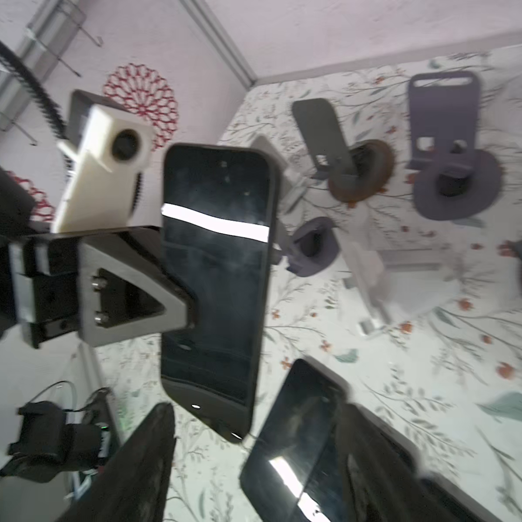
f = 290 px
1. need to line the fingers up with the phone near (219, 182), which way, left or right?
Going by the photo, left.
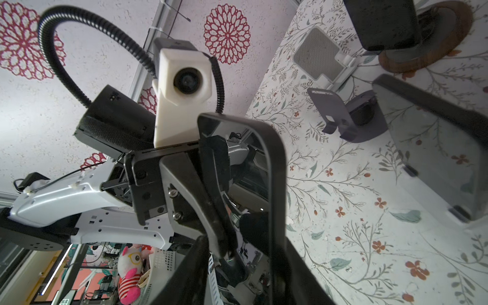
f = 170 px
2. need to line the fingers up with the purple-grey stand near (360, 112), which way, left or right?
Going by the photo, right.
